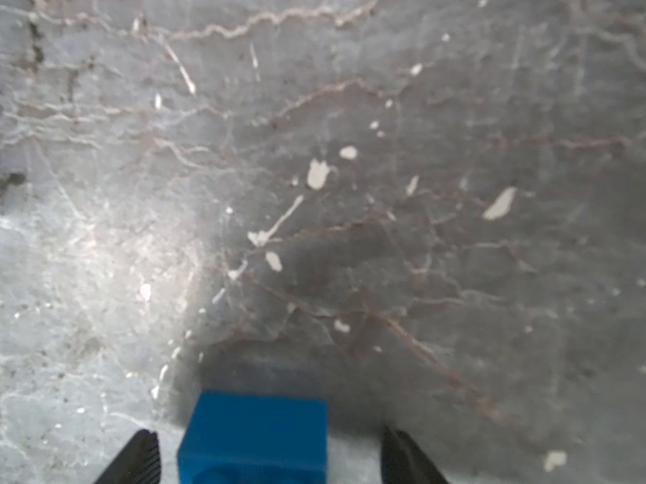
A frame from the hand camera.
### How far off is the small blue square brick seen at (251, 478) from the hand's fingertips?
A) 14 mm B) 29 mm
A

